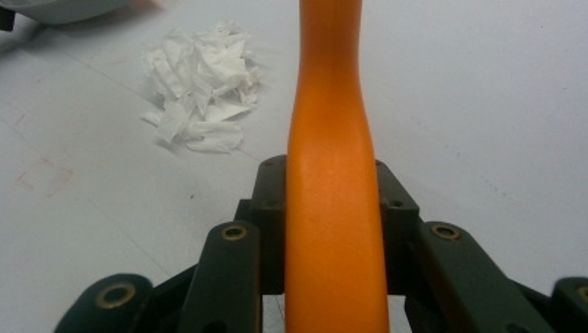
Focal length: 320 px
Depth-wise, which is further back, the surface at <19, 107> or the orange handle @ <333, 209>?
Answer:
The surface at <19, 107> lies farther out.
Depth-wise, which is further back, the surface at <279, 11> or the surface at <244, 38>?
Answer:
The surface at <279, 11> lies farther out.
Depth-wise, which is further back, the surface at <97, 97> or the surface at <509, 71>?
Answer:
The surface at <97, 97> lies farther out.
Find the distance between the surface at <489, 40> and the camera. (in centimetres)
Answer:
About 26.1 centimeters.
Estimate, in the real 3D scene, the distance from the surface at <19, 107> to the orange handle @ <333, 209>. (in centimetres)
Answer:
~37.1 centimeters
